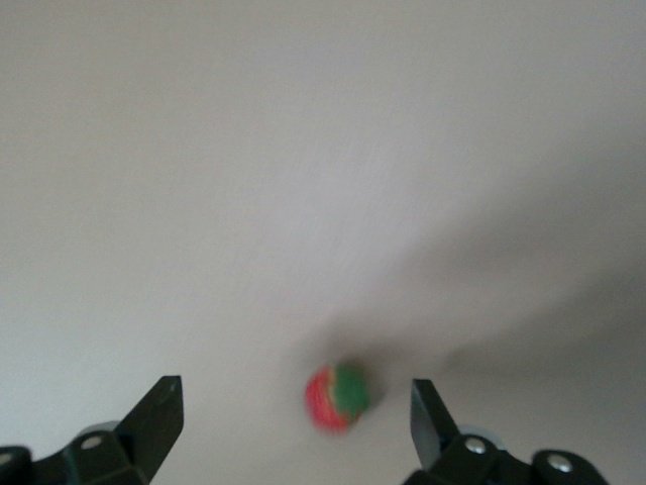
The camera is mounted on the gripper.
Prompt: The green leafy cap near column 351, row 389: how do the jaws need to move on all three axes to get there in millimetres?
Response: 25 mm to the right, 20 mm down and 36 mm forward, relative to the hand.

